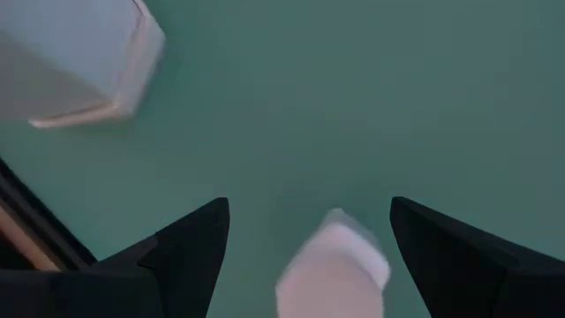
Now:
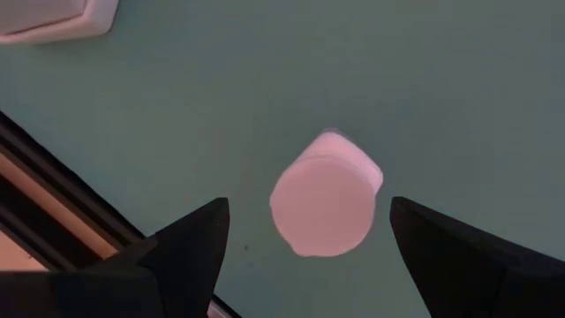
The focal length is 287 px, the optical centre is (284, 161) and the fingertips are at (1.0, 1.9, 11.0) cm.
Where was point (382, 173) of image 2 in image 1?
[389, 264]
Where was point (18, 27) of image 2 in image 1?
[54, 113]
